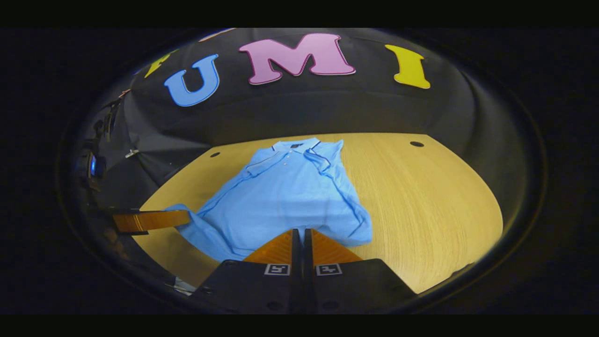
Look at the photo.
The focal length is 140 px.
### Let me know the depth of point <197, 195>. [centimeters] Tell me briefly.
Close to 33.7 centimeters.

### How far does the camera sit from point <261, 114>? [centimeters] Answer in a sentence.
Its depth is about 54.1 centimeters.

### Compute the depth of point <292, 266> in camera coordinates. [centimeters] Tell me briefly.
About 7.4 centimeters.

### Tell me how far into the scene point <309, 81> sits, measured from the camera. [centimeters] Tell me briefly.
Approximately 38.4 centimeters.

### Let me know the depth of point <260, 140>. [centimeters] Tell me briefly.
67.2 centimeters, roughly.

